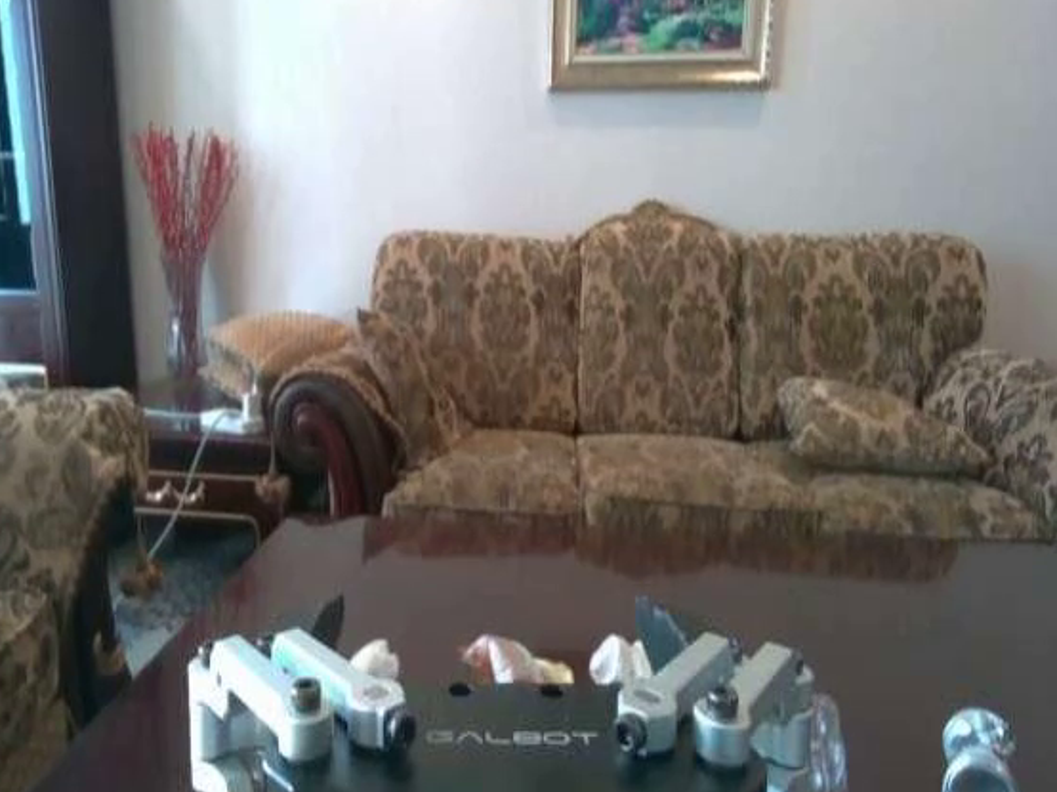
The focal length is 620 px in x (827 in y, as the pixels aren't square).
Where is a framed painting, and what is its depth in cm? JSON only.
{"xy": [649, 14], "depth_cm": 221.8}
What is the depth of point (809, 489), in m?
1.532
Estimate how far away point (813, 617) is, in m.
0.846
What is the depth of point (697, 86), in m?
2.240
